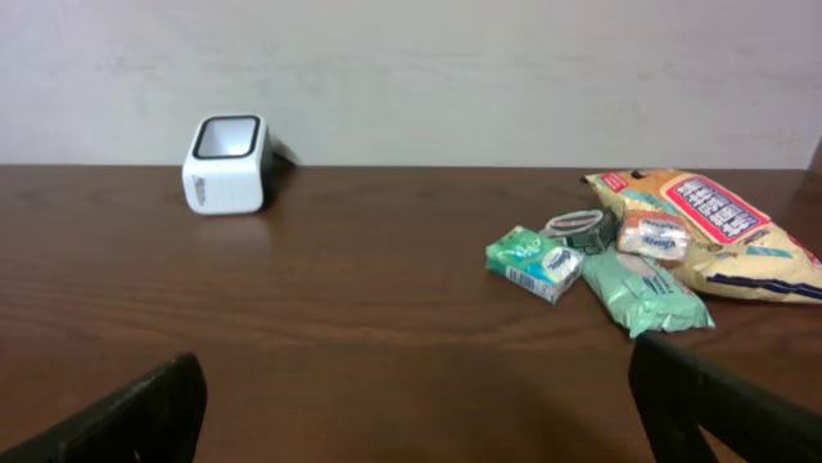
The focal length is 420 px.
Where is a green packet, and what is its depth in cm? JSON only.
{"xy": [537, 261], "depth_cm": 36.8}
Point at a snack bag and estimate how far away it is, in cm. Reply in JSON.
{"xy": [744, 245], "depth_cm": 35.2}
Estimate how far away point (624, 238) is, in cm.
36.5
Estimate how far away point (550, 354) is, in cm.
31.3
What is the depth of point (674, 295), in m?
0.33
